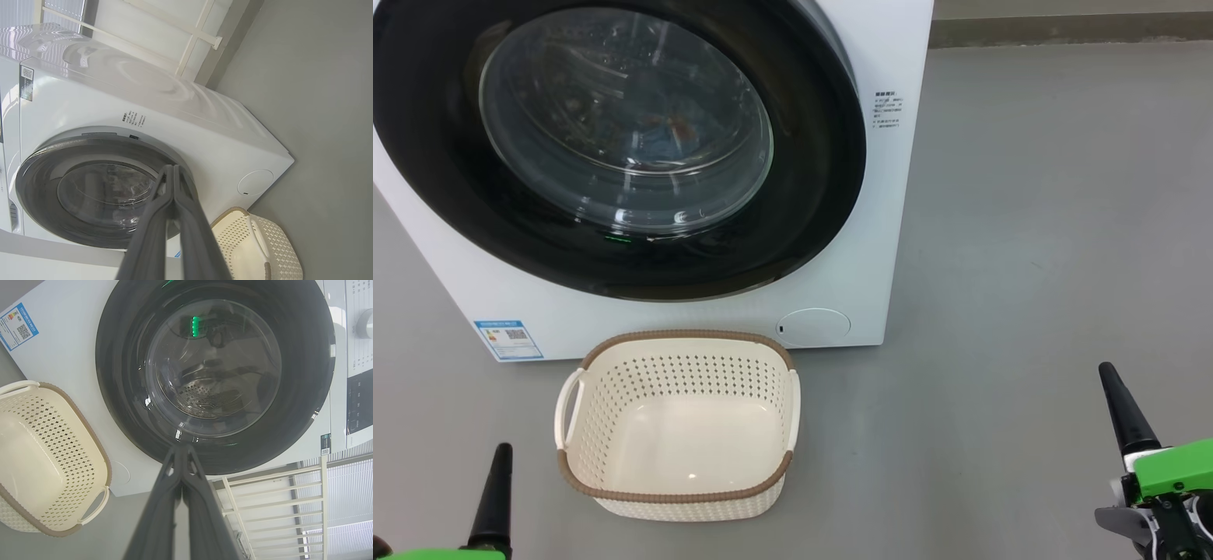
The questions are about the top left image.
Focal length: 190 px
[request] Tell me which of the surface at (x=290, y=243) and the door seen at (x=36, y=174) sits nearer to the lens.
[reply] The door seen at (x=36, y=174).
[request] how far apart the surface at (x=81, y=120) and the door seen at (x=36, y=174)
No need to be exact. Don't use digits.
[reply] Sixteen centimetres.
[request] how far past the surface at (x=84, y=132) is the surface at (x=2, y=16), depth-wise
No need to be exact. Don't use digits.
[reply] Forty-eight centimetres.
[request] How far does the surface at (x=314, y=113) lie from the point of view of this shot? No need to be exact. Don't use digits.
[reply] Fifty-three centimetres.
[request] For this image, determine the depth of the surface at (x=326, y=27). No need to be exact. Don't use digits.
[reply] Fifty-seven centimetres.
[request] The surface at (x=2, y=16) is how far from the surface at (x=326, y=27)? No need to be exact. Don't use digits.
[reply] One hundred forty-two centimetres.
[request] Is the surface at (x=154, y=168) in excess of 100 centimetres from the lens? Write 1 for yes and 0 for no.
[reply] 0
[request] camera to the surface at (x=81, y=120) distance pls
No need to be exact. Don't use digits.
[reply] Thirty-seven centimetres.
